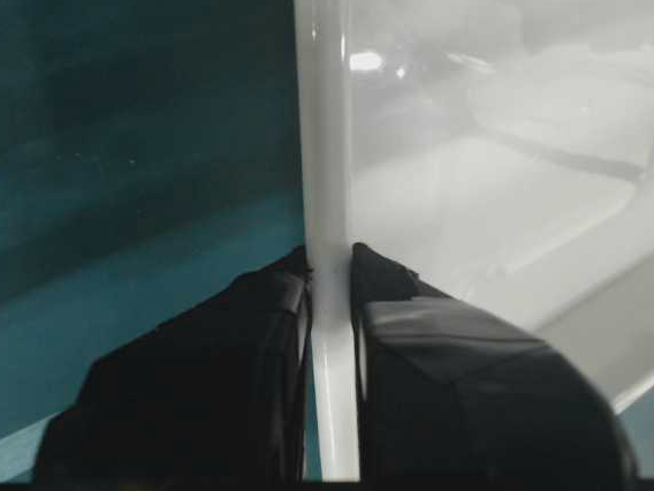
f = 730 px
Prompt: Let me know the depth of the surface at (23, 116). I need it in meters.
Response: I'd say 0.135 meters.

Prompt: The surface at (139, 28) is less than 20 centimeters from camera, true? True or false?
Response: true

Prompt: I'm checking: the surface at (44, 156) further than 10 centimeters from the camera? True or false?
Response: true

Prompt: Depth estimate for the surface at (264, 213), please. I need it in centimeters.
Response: Roughly 17.5 centimeters.

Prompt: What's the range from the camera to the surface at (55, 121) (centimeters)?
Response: About 13.9 centimeters from the camera.

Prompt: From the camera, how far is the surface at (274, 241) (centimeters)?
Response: I'd estimate 18.0 centimeters.

